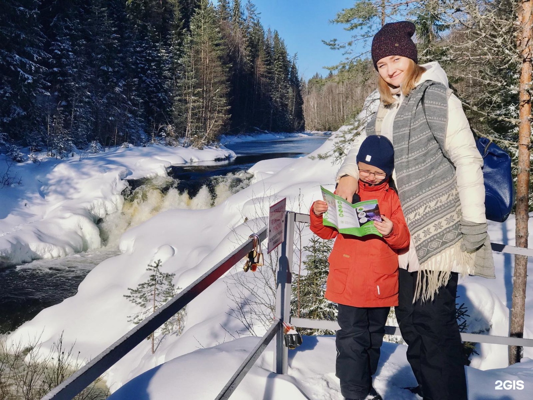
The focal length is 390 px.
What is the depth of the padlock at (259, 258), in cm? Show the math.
Edges: (257, 250), (257, 266)
Actual span: about 7.8 cm
Span in pixels = 266 - 250 = 16 px
Distance from the camera = focal length * actual span / span in pixels = 390 * 7.8 / 16 = 190.1 cm
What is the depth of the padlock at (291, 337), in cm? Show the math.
Edges: (290, 323), (292, 349)
Actual span: about 13.7 cm
Span in pixels = sqrt((292 - 290)^2 + (349 - 323)^2) = 26 px
Distance from the camera = focal length * actual span / span in pixels = 390 * 13.7 / 26 = 205.5 cm
